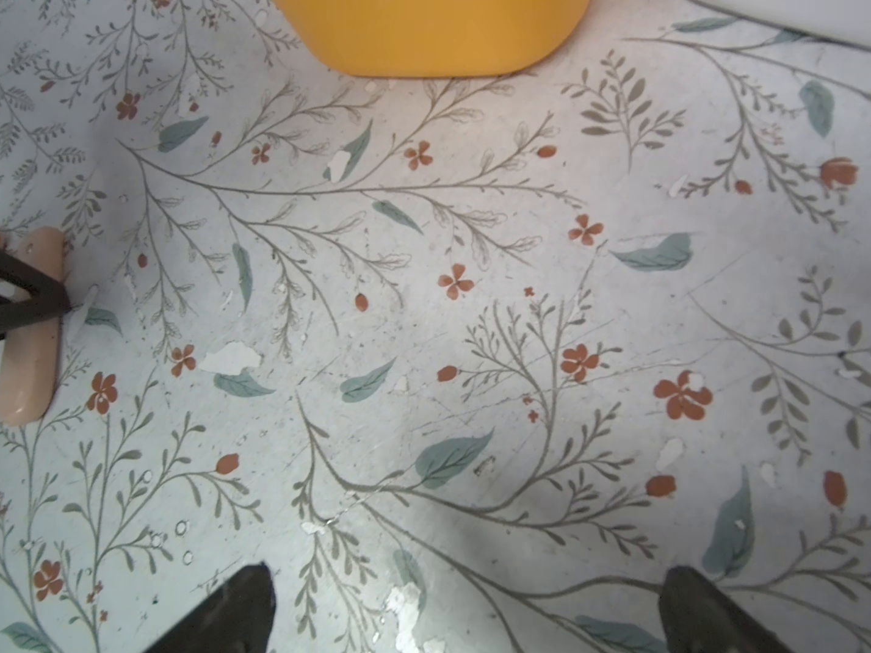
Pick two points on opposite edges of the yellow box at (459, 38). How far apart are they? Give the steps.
Physical span: about 11.8 cm
Edge pixels: (301, 38), (566, 38)
Span in pixels = 566 - 301 = 265 px
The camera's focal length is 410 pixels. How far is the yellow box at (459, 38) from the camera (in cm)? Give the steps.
Distance = focal length * physical span / span in pixels = 410 * 11.8 / 265 = 18.3 cm
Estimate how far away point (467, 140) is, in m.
0.186
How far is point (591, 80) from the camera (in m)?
0.179
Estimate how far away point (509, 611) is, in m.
0.139
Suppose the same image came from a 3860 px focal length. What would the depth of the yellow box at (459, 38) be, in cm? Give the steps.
Distance = focal length * physical span / span in pixels = 3860 * 11.8 / 265 = 171.9 cm
